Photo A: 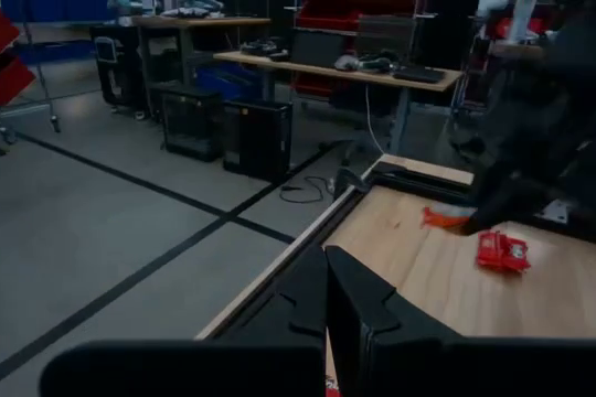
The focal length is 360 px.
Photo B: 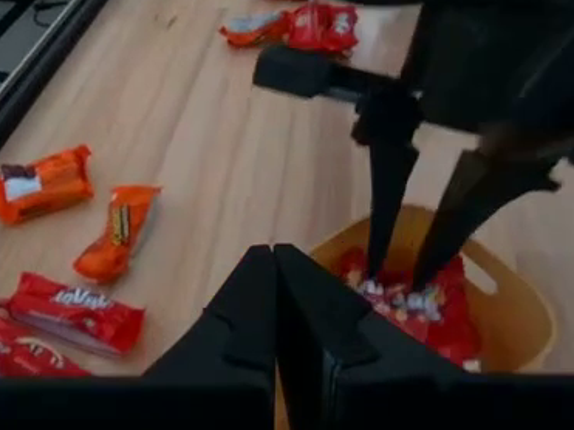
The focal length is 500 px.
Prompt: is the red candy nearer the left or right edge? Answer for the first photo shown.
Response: Right.

